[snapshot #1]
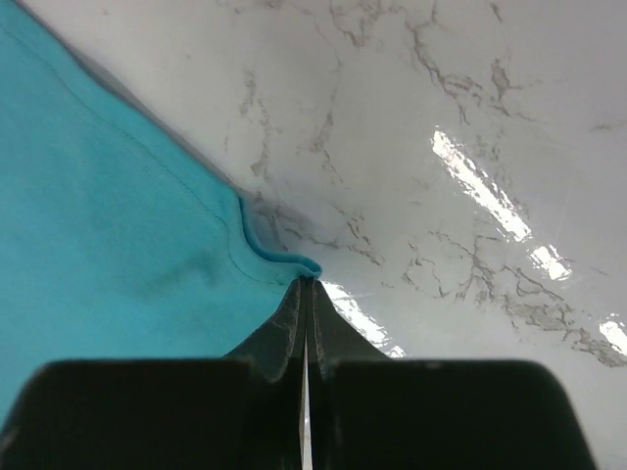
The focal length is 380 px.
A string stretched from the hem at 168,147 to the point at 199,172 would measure 17 millimeters.
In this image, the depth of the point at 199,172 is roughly 165 millimeters.
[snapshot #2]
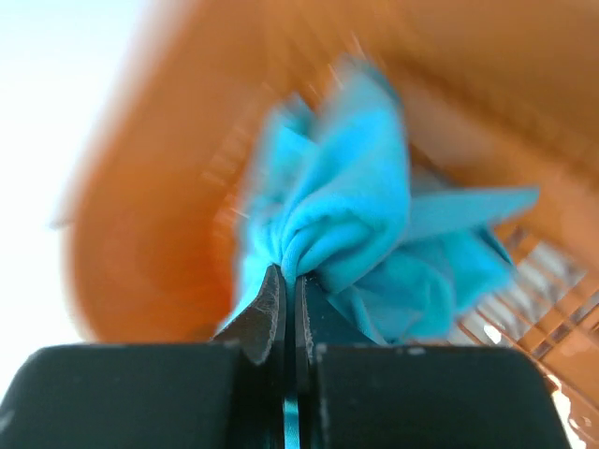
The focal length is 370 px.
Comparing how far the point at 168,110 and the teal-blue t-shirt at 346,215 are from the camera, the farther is the point at 168,110.
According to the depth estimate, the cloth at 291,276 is 130 millimeters from the camera.
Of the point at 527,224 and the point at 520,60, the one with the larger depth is the point at 527,224.
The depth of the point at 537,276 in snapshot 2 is 249 millimeters.
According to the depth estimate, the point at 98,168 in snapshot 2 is 225 millimeters from the camera.
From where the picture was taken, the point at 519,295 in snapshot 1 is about 156 millimeters away.
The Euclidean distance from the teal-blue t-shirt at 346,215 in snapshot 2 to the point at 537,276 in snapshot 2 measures 185 millimeters.
